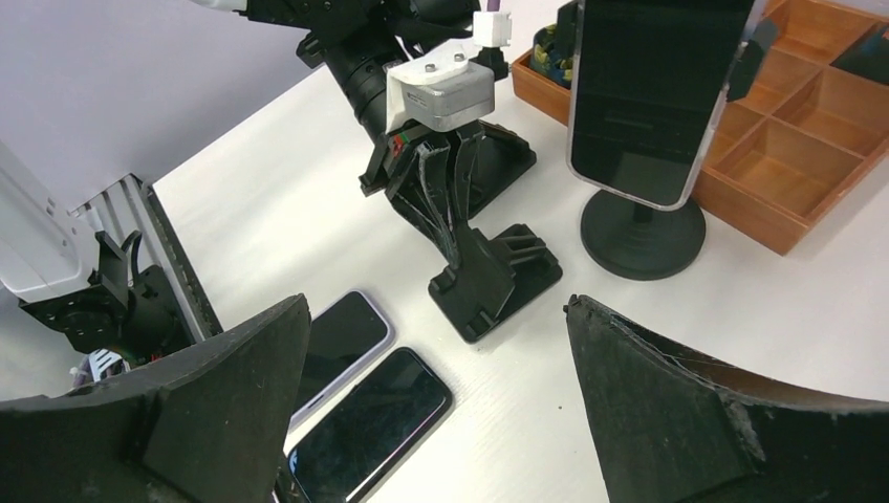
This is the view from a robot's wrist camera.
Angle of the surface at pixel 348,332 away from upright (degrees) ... 89 degrees
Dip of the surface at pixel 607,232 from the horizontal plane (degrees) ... 10 degrees
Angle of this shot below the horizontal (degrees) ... 57 degrees
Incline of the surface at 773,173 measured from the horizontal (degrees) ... 1 degree
